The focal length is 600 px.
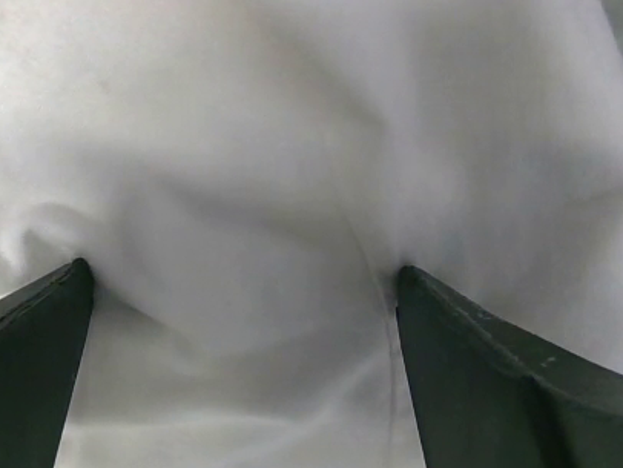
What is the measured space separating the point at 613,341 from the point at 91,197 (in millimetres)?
130

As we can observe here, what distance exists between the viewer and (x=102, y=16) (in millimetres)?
120

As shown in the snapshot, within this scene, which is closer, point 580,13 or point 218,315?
point 580,13

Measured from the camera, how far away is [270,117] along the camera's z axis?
0.130m

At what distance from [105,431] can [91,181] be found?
0.239 ft

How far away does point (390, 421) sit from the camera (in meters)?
0.167

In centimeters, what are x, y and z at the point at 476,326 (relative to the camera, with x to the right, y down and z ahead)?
(2.8, 1.6, 10.5)

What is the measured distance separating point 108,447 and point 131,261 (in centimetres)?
5.9

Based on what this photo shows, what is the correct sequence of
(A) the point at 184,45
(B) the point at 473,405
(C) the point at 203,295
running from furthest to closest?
(C) the point at 203,295 > (A) the point at 184,45 > (B) the point at 473,405

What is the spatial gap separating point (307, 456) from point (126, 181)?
0.092 metres

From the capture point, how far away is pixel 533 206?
0.144 metres

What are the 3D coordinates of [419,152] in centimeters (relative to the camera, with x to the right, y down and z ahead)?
(2.4, -1.8, 13.7)

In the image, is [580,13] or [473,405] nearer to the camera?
[473,405]

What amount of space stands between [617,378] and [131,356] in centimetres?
11.3

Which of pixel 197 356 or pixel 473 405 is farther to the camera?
pixel 197 356

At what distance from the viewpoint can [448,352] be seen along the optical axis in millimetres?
112

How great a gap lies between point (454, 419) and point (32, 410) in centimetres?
7.8

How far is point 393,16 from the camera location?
12.4cm

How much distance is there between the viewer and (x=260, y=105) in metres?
0.129

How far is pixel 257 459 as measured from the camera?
170 mm

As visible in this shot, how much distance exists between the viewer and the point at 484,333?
10.2 cm

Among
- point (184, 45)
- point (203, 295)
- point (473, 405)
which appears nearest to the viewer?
point (473, 405)

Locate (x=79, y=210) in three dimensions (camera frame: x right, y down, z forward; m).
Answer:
(-0.053, -0.005, 0.133)
